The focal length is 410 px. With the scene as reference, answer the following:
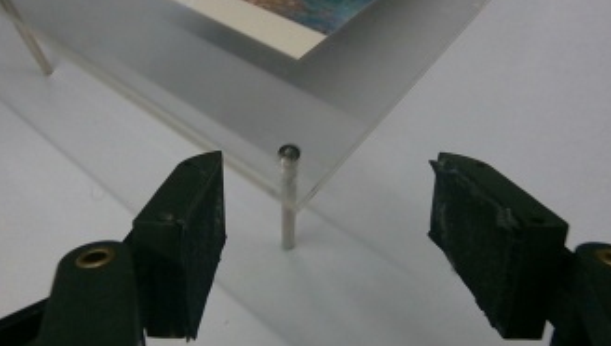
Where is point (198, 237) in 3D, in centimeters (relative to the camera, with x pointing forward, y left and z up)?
(7.5, 2.0, -1.2)

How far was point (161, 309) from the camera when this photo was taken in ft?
0.23

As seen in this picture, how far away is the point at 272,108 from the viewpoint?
0.24 meters

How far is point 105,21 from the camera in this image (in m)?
0.29

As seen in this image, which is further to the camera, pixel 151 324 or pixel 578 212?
pixel 578 212

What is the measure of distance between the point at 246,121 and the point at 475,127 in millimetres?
128

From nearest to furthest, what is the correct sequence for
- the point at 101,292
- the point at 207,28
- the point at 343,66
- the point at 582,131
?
the point at 101,292
the point at 582,131
the point at 343,66
the point at 207,28

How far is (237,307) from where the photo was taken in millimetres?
184

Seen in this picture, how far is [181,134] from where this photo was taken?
0.23m

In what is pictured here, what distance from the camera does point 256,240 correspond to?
0.20 metres

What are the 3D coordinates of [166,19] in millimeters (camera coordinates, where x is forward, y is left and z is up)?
(289, 101, 112)

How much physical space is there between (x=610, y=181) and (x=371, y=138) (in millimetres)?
117

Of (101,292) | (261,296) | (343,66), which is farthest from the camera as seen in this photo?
(343,66)

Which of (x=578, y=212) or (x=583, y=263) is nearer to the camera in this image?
(x=583, y=263)

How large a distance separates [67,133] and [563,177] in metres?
0.28

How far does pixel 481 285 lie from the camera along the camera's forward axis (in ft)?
0.26

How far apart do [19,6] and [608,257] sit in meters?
0.40

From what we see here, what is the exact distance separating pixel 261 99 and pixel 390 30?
98 millimetres

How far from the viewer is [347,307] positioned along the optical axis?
0.592ft

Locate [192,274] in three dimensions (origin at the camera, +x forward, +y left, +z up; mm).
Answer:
(72, 20, -18)

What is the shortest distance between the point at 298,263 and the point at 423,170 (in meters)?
0.08

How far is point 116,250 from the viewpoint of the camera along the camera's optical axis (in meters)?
0.07

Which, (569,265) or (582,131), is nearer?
(569,265)
